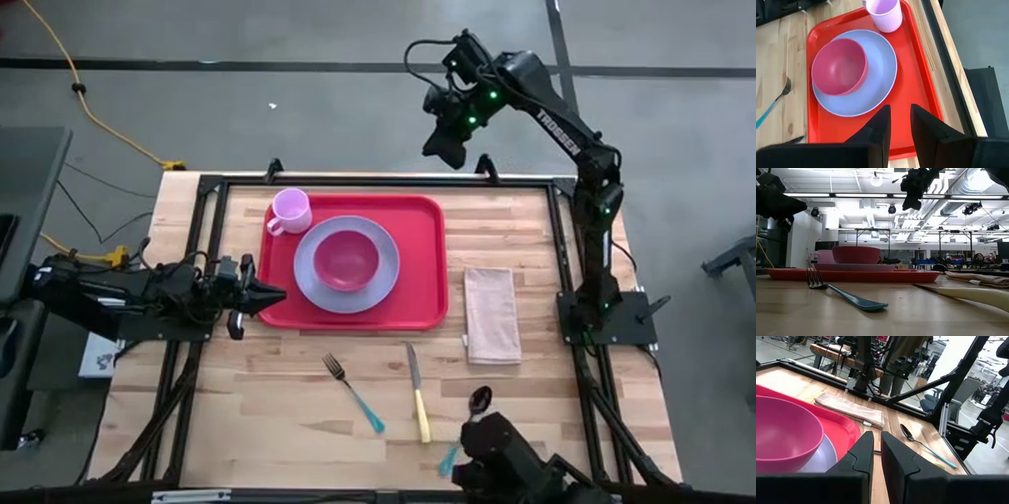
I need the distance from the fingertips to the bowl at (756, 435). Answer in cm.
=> 25.7
